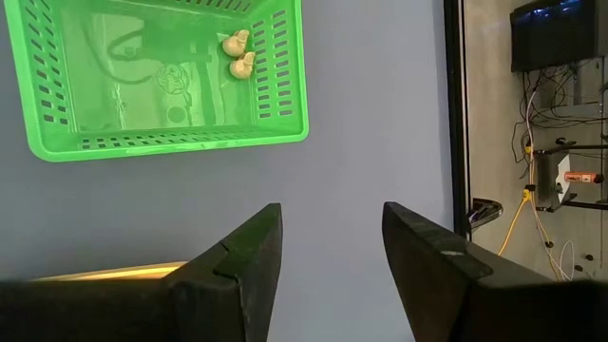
Seen from the camera, which is farther off, the spot at pixel column 595, row 119 or the spot at pixel column 63, row 69?
(a) the spot at pixel column 595, row 119
(b) the spot at pixel column 63, row 69
(a) the spot at pixel column 595, row 119
What is the distance between the camera and the spot at pixel column 596, row 146?
(a) 104.0 in
(b) 61.1 in
(a) 104.0 in
Is the spot at pixel column 201, row 145 nearer to the camera than the spot at pixel column 338, row 66, or the other way round?
(a) the spot at pixel column 201, row 145
(b) the spot at pixel column 338, row 66
(a) the spot at pixel column 201, row 145
How far away does the spot at pixel column 348, row 20 sit from the point where this was shot?
(a) 108.0 in
(b) 25.2 in
(c) 52.2 in
(d) 12.2 in
(d) 12.2 in
How far is the spot at pixel column 251, row 284 from where the picture was taken?
(a) 2.6 in
(b) 4.8 in
(c) 1.4 in
(a) 2.6 in
How far are the spot at pixel column 63, row 69 and the spot at pixel column 251, row 284 from each other?
(a) 7.6 in
(b) 1.0 in
(c) 3.9 in
(d) 2.0 in
(a) 7.6 in
Find the real distance, not the image one, between the spot at pixel column 348, row 20 and the spot at pixel column 201, row 145.
(a) 8.6 in
(b) 4.4 in
(a) 8.6 in
If I drew a straight line from the spot at pixel column 596, row 146 to the spot at pixel column 595, row 119, how long would it be?
(a) 2.1 in
(b) 1.0 in
(c) 9.6 in
(d) 4.5 in
(c) 9.6 in
